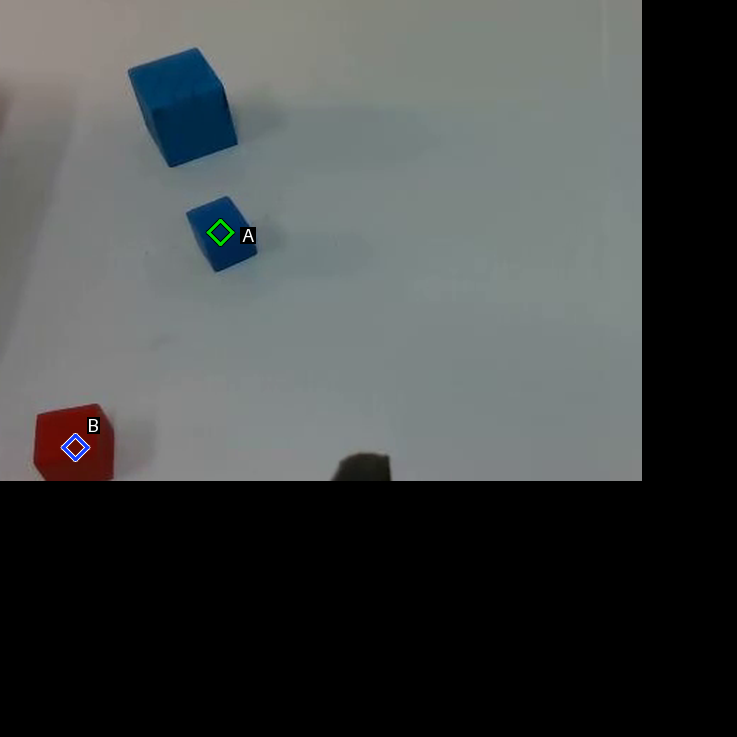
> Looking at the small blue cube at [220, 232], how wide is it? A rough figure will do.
Width-wise, the small blue cube at [220, 232] comes in at 32 millimetres.
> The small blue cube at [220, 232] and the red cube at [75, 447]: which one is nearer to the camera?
When the small blue cube at [220, 232] and the red cube at [75, 447] are compared by distance to the camera, the closer is the red cube.
